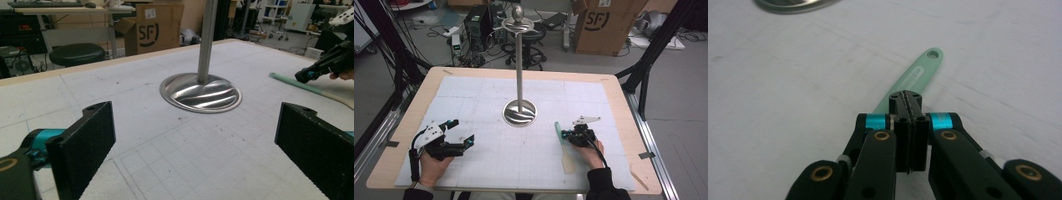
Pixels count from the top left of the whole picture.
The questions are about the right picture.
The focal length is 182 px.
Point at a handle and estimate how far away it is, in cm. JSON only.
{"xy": [914, 77], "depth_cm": 12.2}
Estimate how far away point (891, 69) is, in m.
0.130
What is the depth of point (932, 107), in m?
0.111
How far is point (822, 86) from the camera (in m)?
0.131
